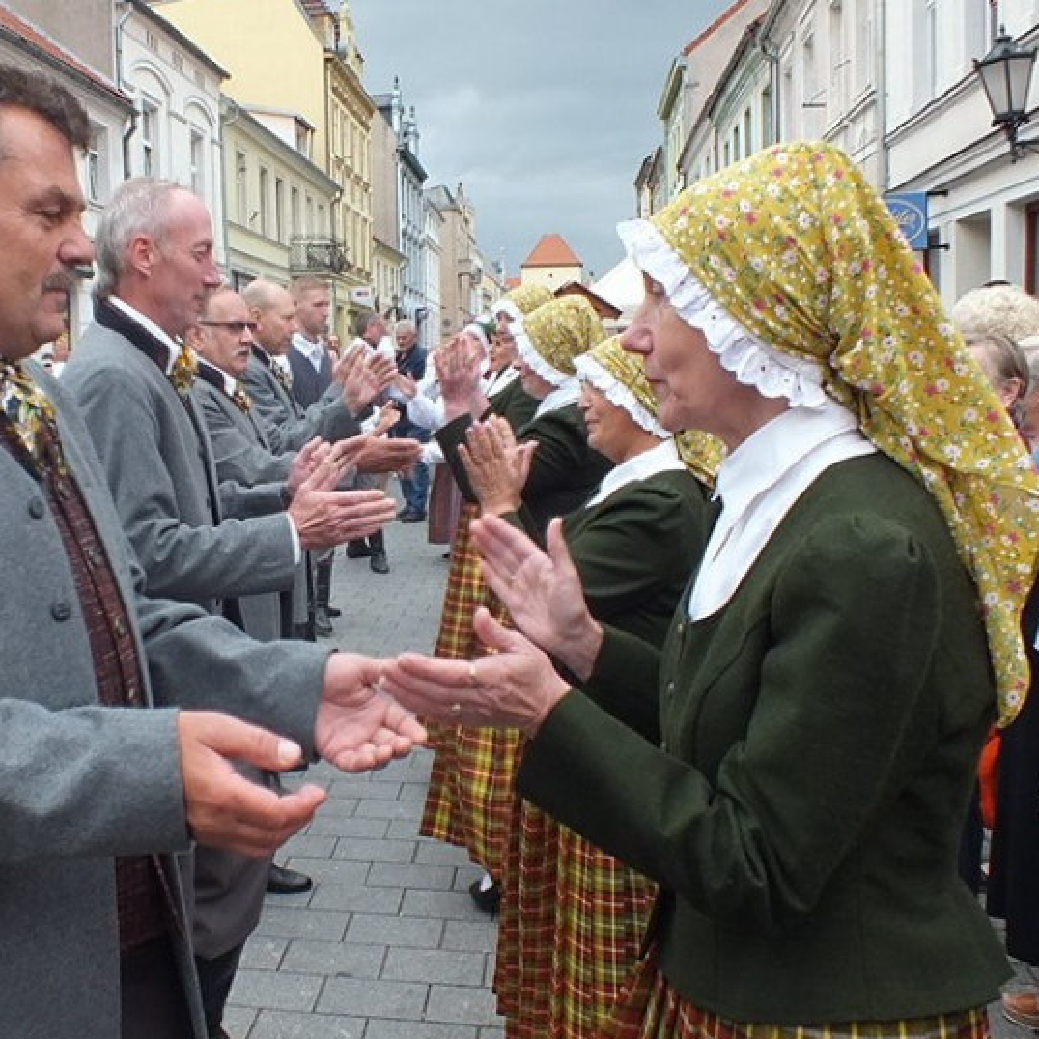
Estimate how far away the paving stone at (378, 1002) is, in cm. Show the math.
Edges: (320, 993), (424, 1002)
True size ≈ 30.9 cm
Apparent size = √((424 − 320)² + (1002 − 993)²) = 104 px
Focal length ≈ 1270 px
Distance from the camera = focal length × true size / apparent size = 1270 × 30.9 / 104 = 377.3 cm
